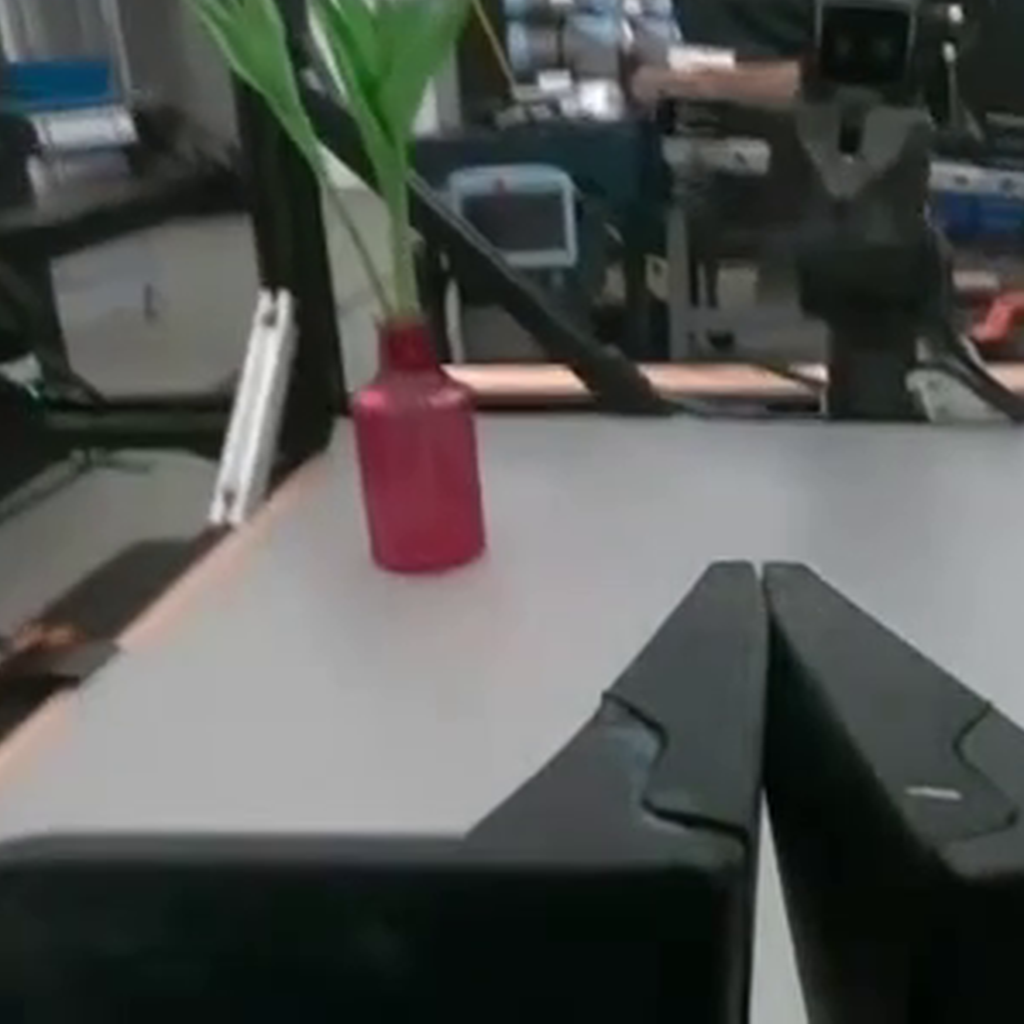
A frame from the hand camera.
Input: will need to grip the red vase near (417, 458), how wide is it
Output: 5.6 cm
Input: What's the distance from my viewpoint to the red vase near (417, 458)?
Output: 53.7 cm
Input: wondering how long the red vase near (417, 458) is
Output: 12.5 cm
